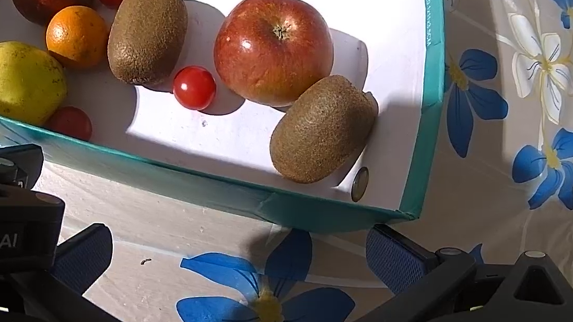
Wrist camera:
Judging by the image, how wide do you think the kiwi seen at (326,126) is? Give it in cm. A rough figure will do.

4 cm.

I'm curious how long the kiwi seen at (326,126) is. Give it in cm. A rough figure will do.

6 cm.

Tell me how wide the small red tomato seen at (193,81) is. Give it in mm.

25 mm.

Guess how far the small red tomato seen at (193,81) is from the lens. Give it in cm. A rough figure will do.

23 cm.

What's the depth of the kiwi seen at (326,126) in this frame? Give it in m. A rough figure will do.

0.20 m.

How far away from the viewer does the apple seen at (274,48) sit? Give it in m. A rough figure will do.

0.20 m.

